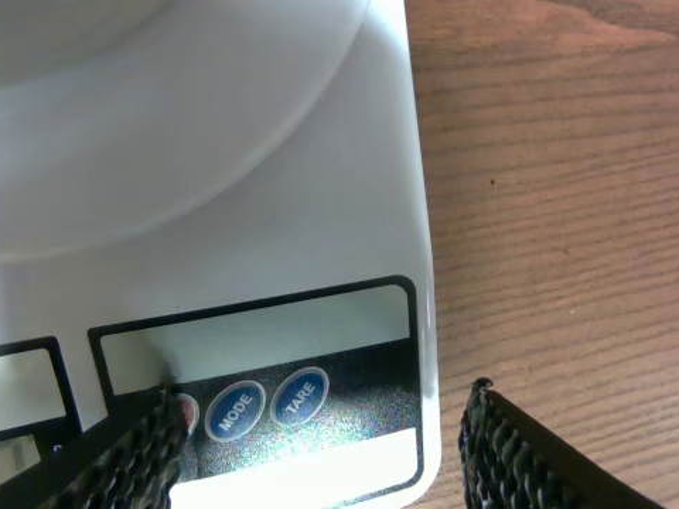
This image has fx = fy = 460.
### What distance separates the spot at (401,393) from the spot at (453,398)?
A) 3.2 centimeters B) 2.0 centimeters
A)

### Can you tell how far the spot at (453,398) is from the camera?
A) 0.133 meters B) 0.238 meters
A)

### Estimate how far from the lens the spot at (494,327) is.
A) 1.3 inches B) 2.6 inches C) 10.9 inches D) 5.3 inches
D)

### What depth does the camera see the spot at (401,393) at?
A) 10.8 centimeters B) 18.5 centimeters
A)

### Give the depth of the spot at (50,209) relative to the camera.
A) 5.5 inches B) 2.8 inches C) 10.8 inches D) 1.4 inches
B)

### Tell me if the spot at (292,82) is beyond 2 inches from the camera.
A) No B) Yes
B)

